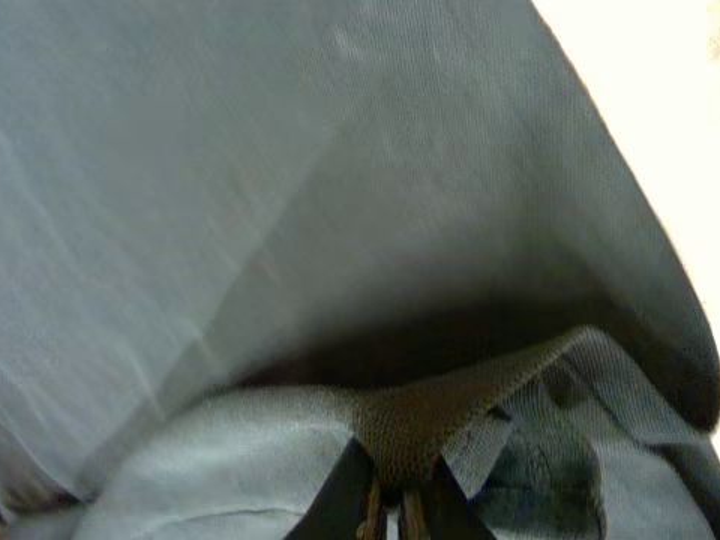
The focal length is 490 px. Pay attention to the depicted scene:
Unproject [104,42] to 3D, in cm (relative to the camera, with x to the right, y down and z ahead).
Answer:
(-8.1, -7.2, 15.9)

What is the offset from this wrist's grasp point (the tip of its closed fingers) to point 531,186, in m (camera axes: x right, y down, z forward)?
(0.037, -0.055, 0.024)

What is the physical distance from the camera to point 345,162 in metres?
0.14

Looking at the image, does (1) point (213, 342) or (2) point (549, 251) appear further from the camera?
(1) point (213, 342)

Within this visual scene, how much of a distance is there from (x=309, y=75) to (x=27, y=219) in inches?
6.56

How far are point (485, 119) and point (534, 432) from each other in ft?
0.31

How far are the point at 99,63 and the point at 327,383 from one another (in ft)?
0.44

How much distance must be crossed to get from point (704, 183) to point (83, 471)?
1.292 ft

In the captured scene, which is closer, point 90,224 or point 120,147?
point 120,147

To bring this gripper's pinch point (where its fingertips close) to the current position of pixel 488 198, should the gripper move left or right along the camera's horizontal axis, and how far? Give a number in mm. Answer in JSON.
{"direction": "right", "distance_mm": 28}

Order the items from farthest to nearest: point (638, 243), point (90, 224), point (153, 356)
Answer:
point (153, 356), point (90, 224), point (638, 243)

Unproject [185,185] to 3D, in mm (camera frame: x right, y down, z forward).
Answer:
(-60, -30, 173)

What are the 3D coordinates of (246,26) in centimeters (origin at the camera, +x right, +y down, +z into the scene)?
(-3.1, -6.7, 13.4)

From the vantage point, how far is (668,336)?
121 mm

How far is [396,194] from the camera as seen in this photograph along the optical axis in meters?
0.14

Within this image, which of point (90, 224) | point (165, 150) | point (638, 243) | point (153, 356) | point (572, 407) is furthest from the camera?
point (153, 356)

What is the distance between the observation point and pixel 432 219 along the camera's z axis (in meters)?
0.14

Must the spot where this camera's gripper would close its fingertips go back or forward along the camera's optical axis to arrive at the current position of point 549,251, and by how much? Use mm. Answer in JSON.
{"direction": "forward", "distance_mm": 30}

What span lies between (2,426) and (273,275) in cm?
32.5

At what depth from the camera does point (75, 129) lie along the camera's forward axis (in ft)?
0.60

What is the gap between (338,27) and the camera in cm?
12.3

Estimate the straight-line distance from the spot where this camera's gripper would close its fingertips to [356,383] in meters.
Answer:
0.09

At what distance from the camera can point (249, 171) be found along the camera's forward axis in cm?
15.7

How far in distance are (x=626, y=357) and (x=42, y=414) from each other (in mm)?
349

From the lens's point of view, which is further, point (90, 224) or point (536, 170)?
point (90, 224)

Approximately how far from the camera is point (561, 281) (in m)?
0.13

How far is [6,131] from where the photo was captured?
0.20m
